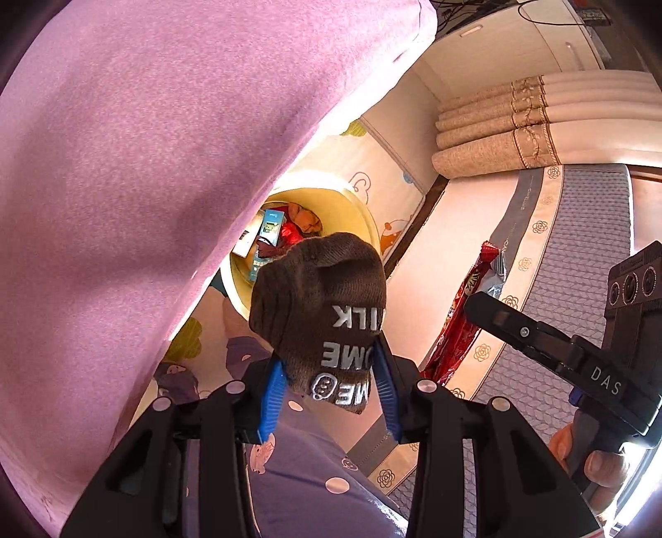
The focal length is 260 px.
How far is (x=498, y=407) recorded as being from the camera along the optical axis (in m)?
0.057

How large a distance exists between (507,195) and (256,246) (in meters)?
0.651

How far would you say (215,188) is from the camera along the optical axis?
0.127 metres

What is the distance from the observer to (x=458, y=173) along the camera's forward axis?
27.19 inches

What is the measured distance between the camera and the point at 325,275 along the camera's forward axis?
9.9cm

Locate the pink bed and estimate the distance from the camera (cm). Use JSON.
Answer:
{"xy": [145, 145], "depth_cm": 9.1}

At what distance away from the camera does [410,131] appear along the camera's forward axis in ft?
2.445

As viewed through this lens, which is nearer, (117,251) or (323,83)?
(117,251)

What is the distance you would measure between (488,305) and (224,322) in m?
0.636

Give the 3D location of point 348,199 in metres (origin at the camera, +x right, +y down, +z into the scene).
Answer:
(0.030, -0.136, 0.429)

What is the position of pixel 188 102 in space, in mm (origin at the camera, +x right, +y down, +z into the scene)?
(-76, -93, 95)

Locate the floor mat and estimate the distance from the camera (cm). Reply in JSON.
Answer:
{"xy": [389, 181], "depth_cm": 75.1}

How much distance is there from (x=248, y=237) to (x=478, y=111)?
0.754 meters

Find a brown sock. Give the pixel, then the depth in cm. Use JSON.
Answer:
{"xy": [319, 306], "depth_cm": 9.7}

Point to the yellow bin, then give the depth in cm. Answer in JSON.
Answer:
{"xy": [364, 215], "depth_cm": 44.3}

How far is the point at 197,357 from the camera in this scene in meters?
0.606

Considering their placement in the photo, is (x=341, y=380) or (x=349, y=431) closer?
(x=341, y=380)

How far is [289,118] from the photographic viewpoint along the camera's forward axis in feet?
0.440

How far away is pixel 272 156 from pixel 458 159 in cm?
71.9

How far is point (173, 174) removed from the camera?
0.107 metres

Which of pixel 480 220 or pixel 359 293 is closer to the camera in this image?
pixel 359 293
